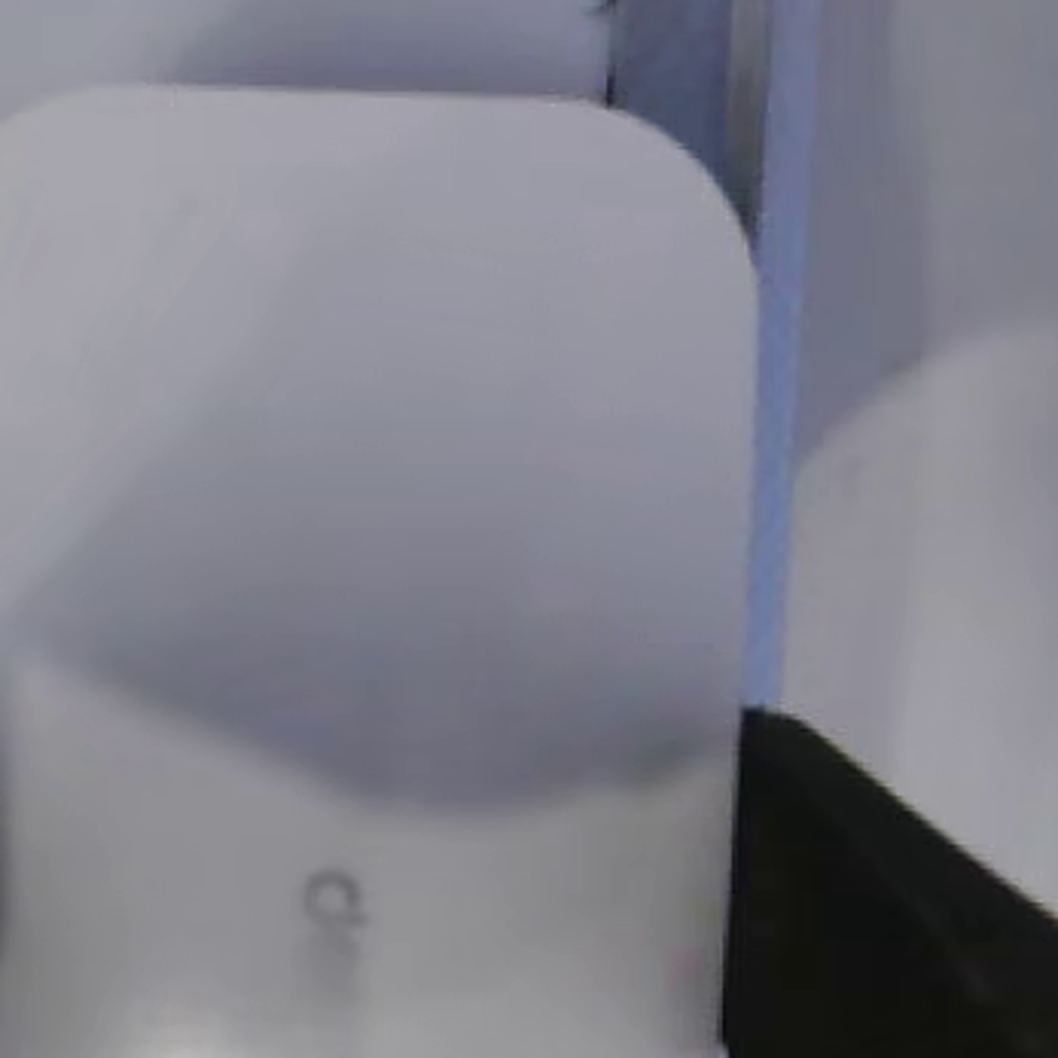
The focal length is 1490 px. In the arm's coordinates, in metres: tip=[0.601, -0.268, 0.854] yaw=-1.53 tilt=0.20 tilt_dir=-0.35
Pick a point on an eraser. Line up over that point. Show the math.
Eraser: at (336, 586)
Spot straight below the gripper: (328, 809)
Error right in the picture ~ 0.000 m
Error up in the picture ~ 0.021 m
Picture right, in the arm's axes = (cos(yaw), sin(yaw)) = (cos(-1.53), sin(-1.53)) = (0.041, -0.999)
Picture up, in the arm's axes = (-sin(yaw), cos(yaw)) = (0.999, 0.041)
Move = error right * picture right + error up * picture up = 0.000 * (0.041, -0.999) + 0.021 * (0.999, 0.041) = (0.021, 0.001) m
Goal = tip + move = (0.601, -0.268) + (0.021, 0.001) = (0.622, -0.267) m
Length of the move = sqrt(0.021**2 + 0.001**2) = 0.021 m
Lined up already (within 0.02 m)? 0.021 >= 0.02, so no
